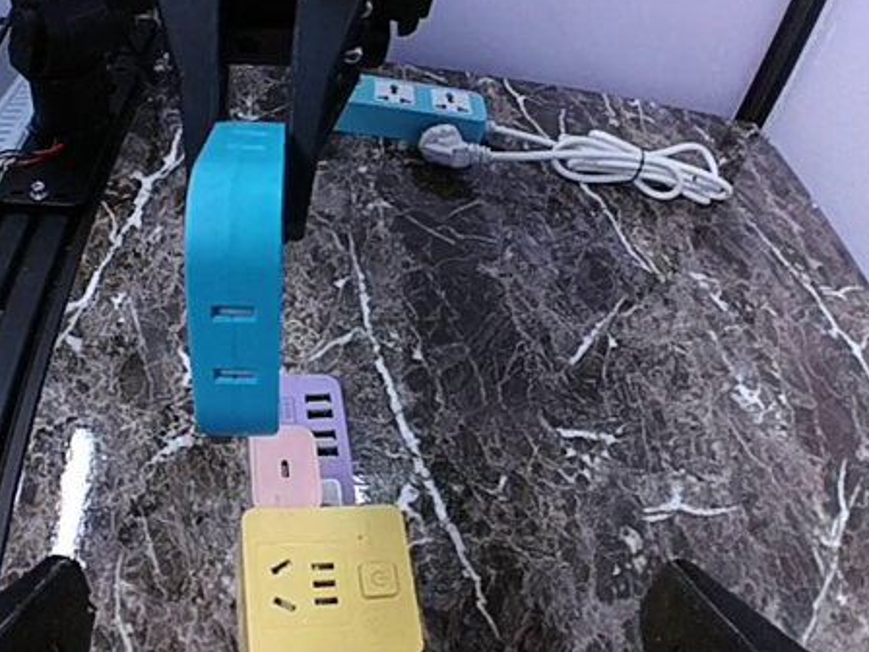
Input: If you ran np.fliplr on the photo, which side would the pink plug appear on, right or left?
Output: right
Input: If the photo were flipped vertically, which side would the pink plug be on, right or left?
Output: left
